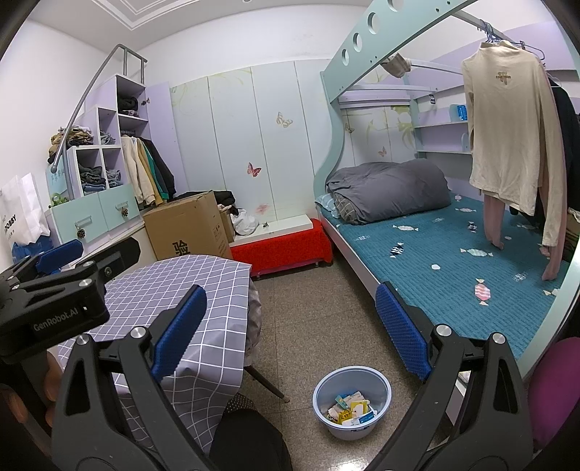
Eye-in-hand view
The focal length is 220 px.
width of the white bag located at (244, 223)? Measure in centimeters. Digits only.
18.5
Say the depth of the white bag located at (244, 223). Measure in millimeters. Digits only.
1798
